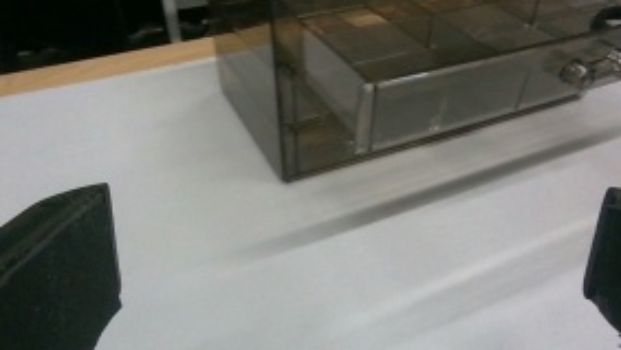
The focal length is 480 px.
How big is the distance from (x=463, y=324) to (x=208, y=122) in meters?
0.211

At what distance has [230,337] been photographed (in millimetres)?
193

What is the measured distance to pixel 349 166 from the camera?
0.934 feet

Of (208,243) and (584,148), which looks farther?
(584,148)

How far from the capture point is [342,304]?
0.206m

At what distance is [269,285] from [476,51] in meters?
0.170

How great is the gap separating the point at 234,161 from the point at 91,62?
250 mm

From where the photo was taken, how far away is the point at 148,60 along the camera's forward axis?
44.6 cm

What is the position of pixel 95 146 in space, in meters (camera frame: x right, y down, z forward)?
(-0.139, -0.018, 0.306)

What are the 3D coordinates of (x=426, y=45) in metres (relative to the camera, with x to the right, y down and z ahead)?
(0.060, -0.068, 0.251)

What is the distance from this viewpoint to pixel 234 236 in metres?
0.239

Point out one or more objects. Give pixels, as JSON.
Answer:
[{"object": "small clear knob", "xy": [597, 62]}]

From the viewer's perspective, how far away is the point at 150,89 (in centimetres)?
36.8

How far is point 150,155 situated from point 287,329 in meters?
0.156

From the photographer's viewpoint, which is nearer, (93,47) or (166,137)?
(166,137)

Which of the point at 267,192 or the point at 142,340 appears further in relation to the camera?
the point at 267,192

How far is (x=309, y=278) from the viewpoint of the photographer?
218 mm

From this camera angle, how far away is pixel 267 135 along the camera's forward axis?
0.912 ft
